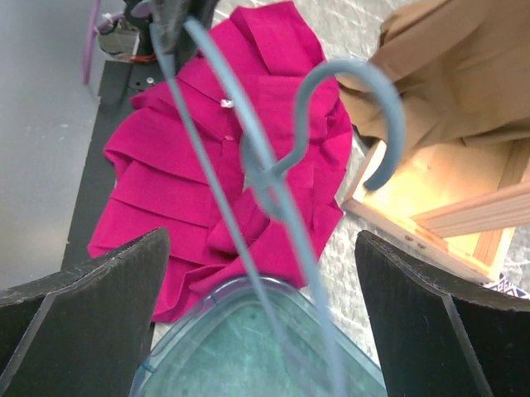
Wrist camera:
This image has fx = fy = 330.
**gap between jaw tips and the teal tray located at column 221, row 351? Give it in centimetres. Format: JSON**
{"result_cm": 35.3}

